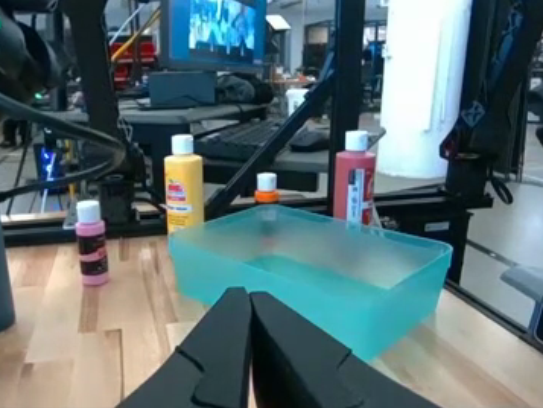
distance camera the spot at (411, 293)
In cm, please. 46 cm
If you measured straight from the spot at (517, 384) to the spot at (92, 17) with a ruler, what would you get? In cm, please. 59 cm
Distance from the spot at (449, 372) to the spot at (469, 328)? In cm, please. 9 cm
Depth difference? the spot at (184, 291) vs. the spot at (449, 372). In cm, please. 14 cm
